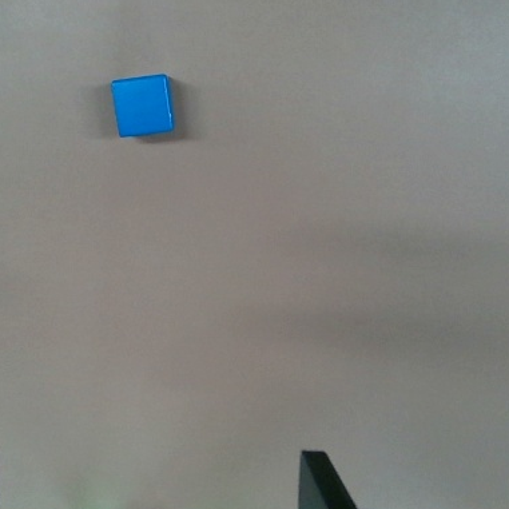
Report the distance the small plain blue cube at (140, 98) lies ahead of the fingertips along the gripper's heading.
319 mm.
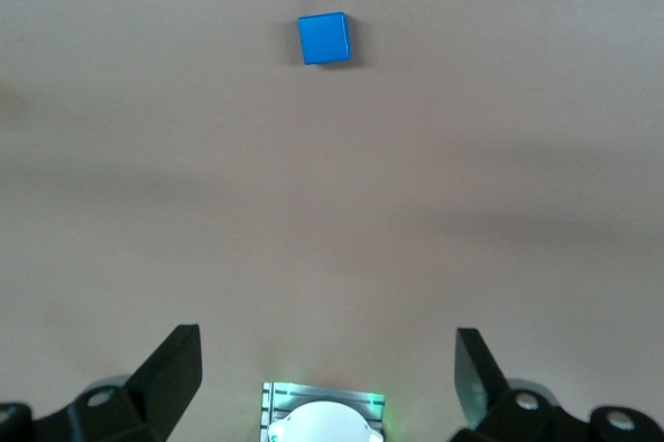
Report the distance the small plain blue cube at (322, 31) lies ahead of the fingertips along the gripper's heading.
320 mm.
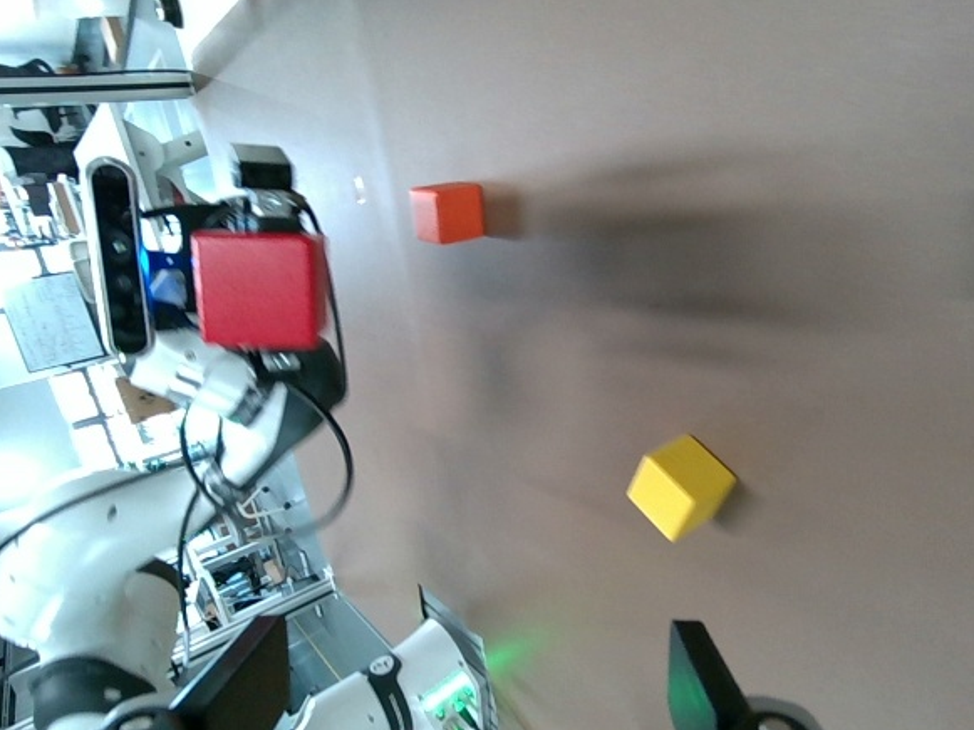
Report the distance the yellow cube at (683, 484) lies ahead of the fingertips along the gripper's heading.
283 mm.
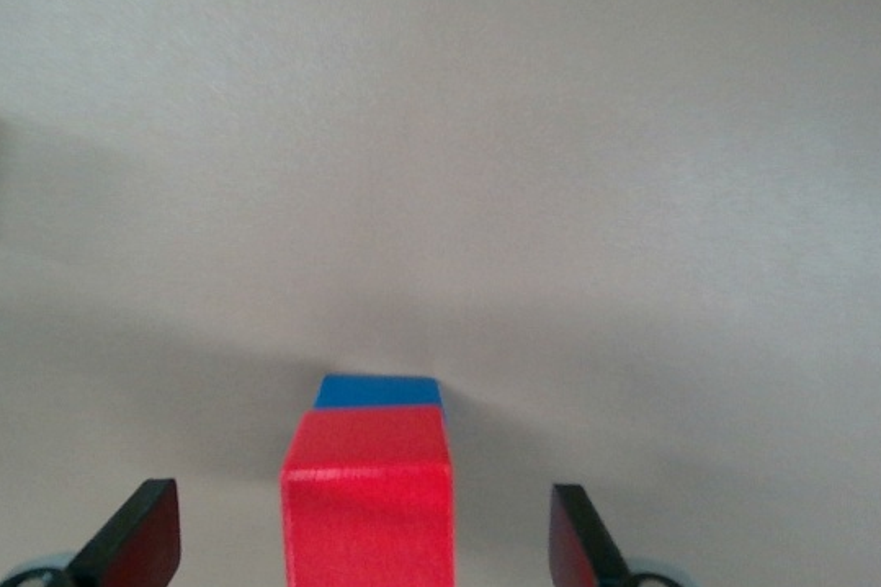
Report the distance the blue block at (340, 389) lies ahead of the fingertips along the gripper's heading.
92 mm.
